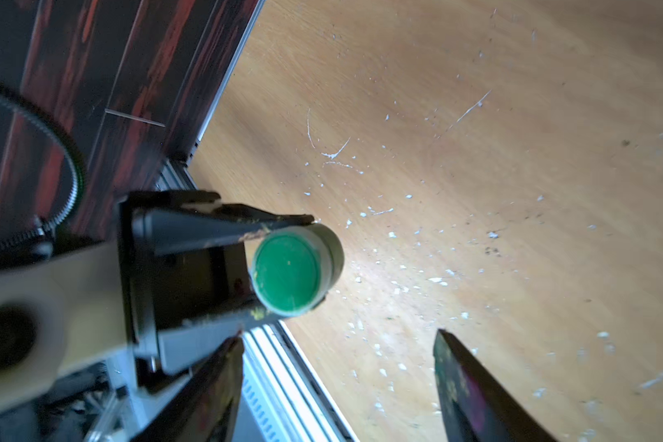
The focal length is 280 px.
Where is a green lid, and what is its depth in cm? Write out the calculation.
Location: (287, 266)
Edges: (253, 272), (320, 272)
Apparent span = 320 − 253 = 67 px
Actual span ≈ 2.7 cm
Distance from the camera = focal length × actual span / apparent span = 280 × 2.7 / 67 = 11.3 cm
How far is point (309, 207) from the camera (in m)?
0.441
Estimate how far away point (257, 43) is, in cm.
53.7
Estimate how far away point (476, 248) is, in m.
0.311
